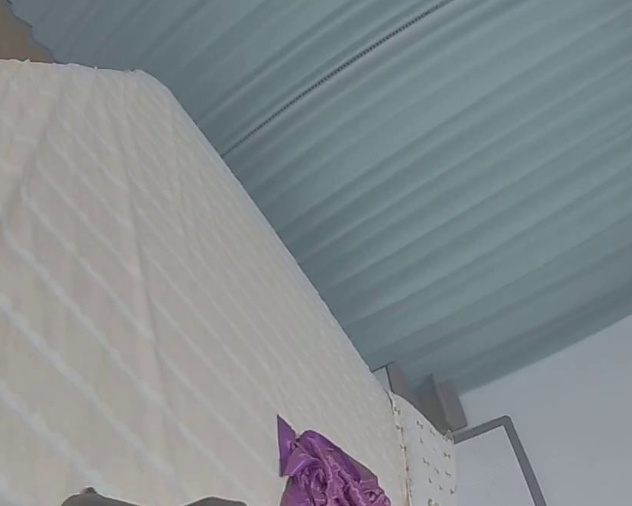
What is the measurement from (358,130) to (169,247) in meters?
1.15

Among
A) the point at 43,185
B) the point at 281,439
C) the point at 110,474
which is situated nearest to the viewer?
the point at 110,474

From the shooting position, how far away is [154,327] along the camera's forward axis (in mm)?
553

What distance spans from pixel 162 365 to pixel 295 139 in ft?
4.33

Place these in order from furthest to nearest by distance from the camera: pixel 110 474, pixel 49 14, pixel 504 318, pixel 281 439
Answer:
pixel 504 318 > pixel 49 14 > pixel 281 439 > pixel 110 474

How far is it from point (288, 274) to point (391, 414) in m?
0.74

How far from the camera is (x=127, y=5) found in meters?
1.47

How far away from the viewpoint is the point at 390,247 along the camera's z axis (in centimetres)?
182.4

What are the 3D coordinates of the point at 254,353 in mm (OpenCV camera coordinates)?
(-124, 208, 800)

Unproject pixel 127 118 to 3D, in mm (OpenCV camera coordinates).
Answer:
(-433, -341, 885)

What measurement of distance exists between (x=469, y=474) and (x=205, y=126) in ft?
6.16

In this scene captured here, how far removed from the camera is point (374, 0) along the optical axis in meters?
1.49

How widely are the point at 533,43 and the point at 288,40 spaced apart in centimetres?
97.5

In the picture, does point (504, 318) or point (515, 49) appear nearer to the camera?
point (515, 49)

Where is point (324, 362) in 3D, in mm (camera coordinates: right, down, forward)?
(30, 322, 1169)

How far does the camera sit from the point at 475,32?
151.3 cm

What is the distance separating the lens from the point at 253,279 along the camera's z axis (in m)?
1.01

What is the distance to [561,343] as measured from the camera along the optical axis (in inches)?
77.53

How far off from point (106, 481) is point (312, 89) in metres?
1.57

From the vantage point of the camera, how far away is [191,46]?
1542mm

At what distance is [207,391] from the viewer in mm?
585

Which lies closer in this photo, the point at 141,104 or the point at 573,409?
the point at 141,104

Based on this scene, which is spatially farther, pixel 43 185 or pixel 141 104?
pixel 141 104
